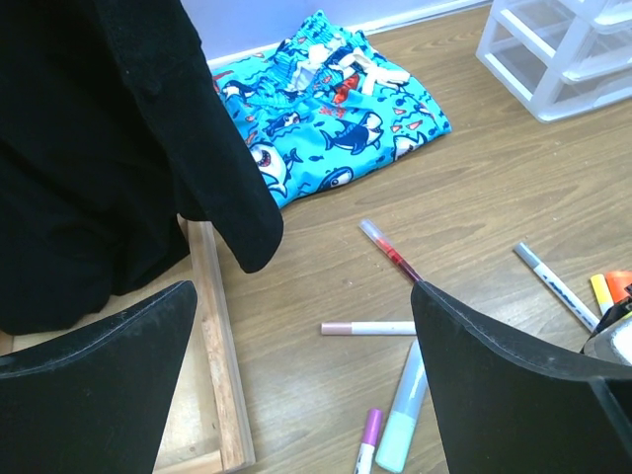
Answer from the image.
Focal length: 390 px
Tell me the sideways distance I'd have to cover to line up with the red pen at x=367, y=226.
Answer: Right 6.3 cm.
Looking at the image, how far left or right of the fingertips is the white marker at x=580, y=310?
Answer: Right 26.9 cm.
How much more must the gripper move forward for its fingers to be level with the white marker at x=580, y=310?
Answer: 11.2 cm.
